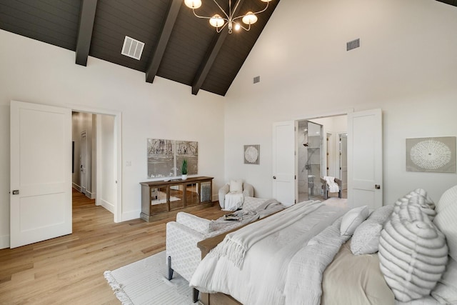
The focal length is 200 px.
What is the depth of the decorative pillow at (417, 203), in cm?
175.0
